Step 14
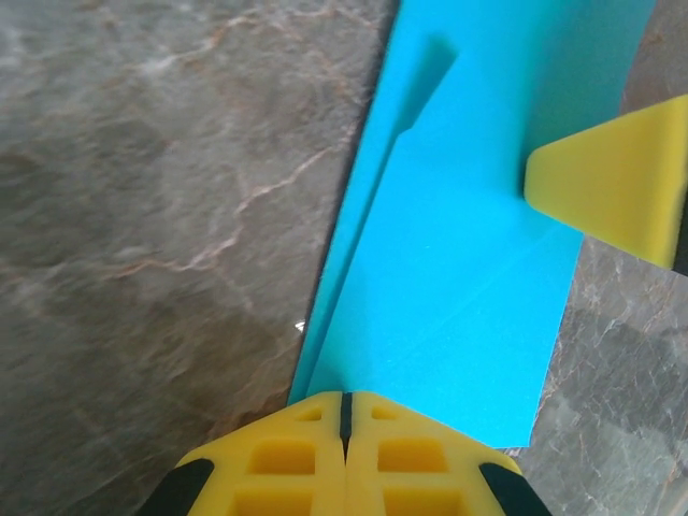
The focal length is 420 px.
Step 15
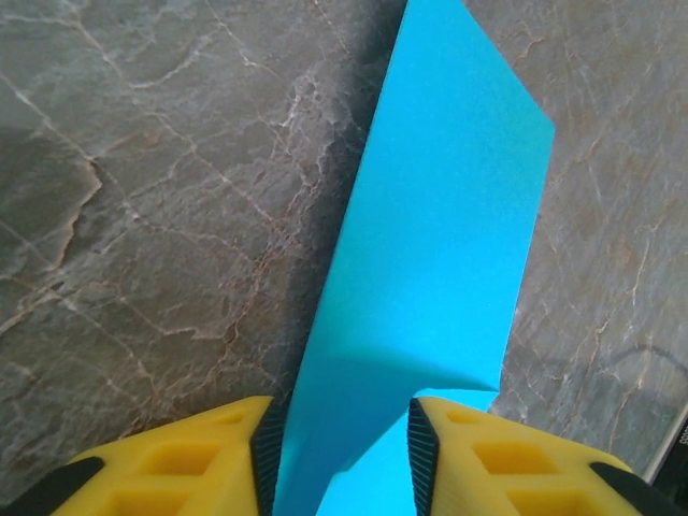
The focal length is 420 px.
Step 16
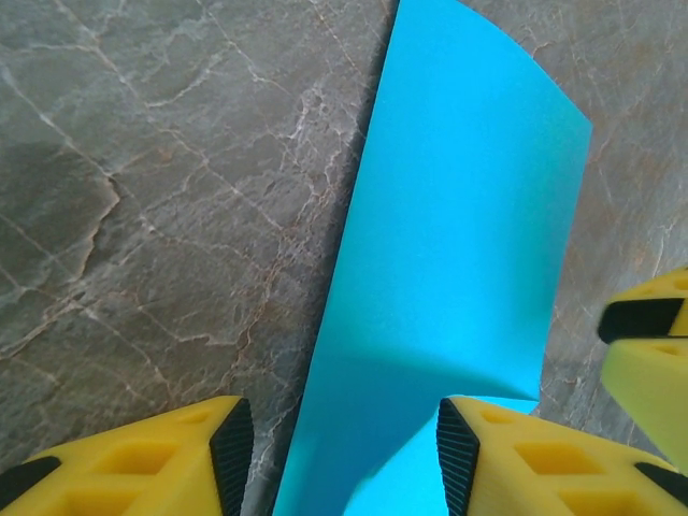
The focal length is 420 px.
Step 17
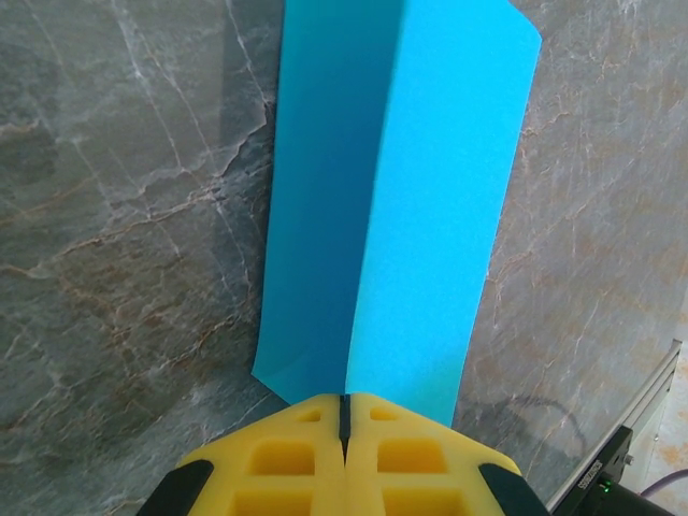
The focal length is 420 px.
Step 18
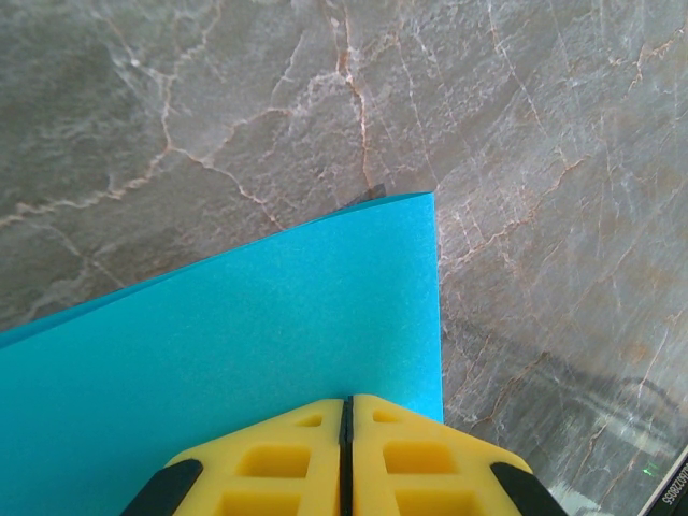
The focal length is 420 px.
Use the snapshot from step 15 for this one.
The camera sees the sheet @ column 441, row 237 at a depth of 12.0 centimeters.
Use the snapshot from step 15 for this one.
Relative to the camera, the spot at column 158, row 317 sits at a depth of 8.1 centimeters.
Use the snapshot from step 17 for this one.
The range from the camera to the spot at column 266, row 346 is 10.1 centimeters.
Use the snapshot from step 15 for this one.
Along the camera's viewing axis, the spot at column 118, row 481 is 5.9 centimeters out.
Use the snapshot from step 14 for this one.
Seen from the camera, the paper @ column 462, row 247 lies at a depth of 10.7 centimeters.
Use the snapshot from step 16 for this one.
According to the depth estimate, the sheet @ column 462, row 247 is 12.5 centimeters from the camera.
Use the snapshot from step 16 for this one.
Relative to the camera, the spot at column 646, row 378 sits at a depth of 11.3 centimeters.
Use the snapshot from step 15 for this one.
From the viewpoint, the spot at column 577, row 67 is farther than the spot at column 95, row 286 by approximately 9.5 centimeters.
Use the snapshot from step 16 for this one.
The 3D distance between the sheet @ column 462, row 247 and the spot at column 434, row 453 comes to 6.2 centimeters.
